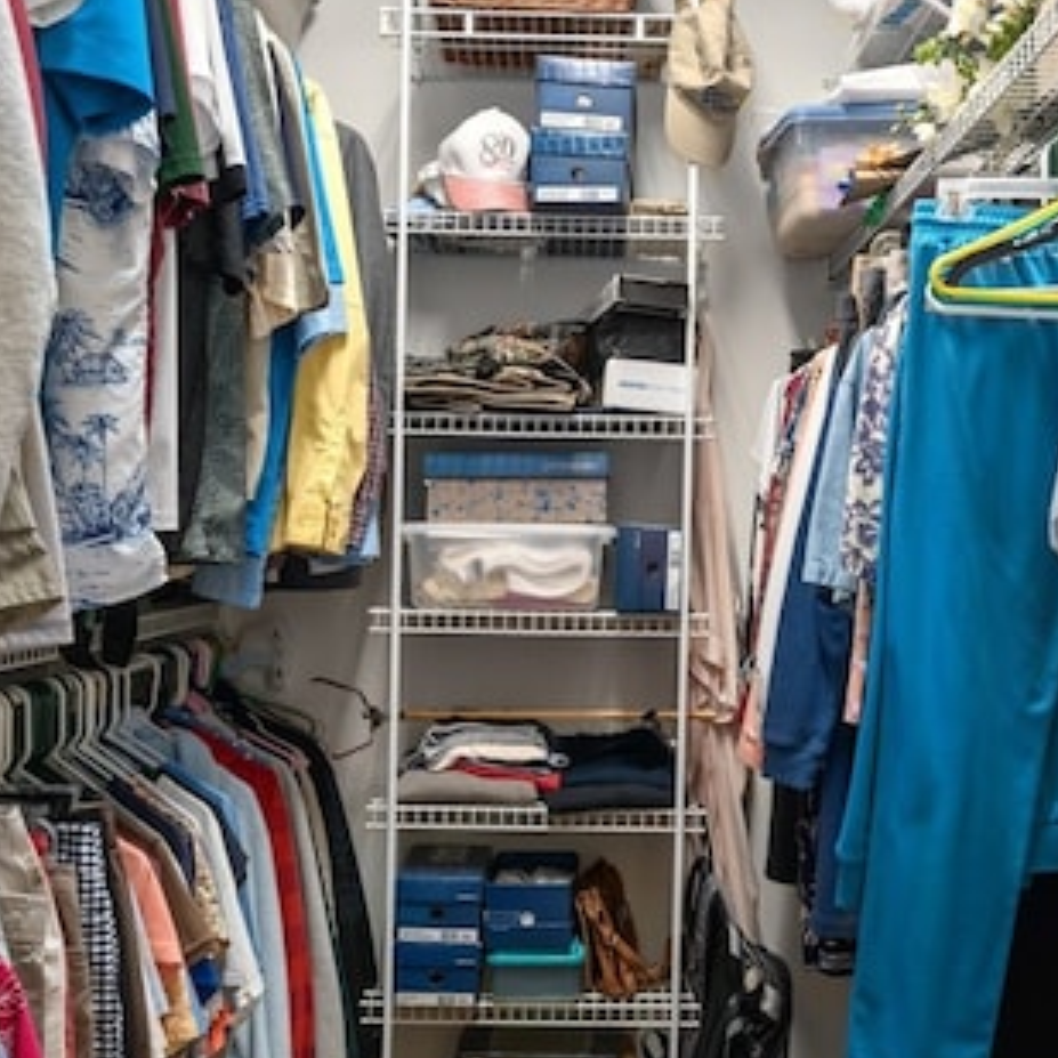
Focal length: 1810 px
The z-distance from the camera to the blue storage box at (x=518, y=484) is 3.0 m.
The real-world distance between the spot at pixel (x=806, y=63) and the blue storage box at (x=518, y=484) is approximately 1.0 m.
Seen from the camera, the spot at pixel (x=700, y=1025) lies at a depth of 2.9 m.
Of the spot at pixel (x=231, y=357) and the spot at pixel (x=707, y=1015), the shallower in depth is the spot at pixel (x=231, y=357).
